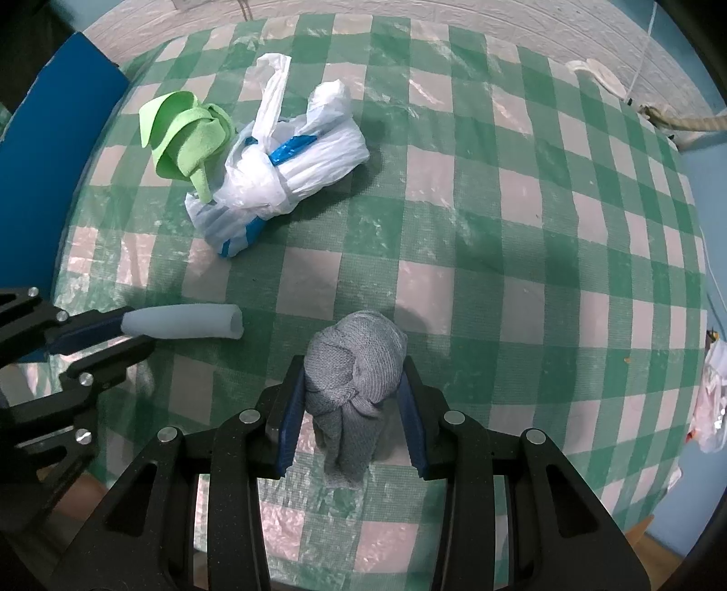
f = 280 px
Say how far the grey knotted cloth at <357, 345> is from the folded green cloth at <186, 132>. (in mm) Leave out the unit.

113

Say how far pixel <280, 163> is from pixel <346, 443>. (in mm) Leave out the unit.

121

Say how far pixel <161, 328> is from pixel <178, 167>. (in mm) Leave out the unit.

78

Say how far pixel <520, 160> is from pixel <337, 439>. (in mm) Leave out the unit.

184

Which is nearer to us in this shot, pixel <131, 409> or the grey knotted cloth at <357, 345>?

grey knotted cloth at <357, 345>

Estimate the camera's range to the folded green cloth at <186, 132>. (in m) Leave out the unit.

0.090

